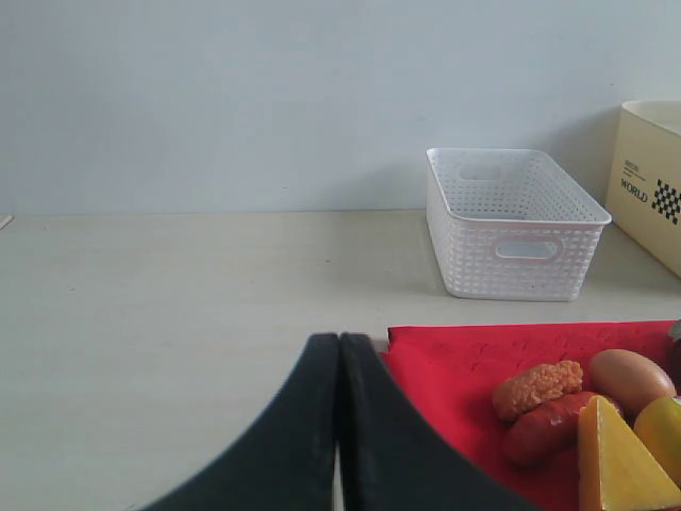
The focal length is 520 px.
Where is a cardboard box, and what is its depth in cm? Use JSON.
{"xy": [644, 188], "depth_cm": 61.6}
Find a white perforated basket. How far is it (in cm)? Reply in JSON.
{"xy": [516, 229], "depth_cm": 47.6}
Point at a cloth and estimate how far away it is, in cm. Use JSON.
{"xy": [448, 367], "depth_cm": 42.3}
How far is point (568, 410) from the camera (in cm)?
33.9
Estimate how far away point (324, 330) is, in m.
0.46
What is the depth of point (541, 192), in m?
0.65
